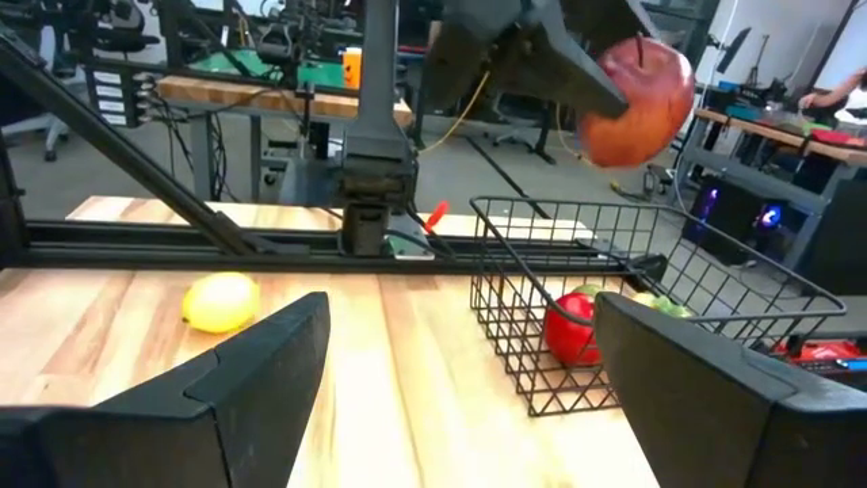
how much do i slide the jaws over and up or down so they're lined up on the apple near 648,69
Tell me briefly. Correction is 111 mm to the right and 60 mm up.
How far laterally do the gripper fingers have to travel to be aligned with the toy lemon? Tell me briefly. 195 mm to the left, approximately.
What forward advance puts the fingertips level with the apple near 648,69? Tell me briefly. 171 mm in the pointing direction.
Depth to the toy lemon, please. Tell me briefly. Roughly 384 mm from the viewpoint.
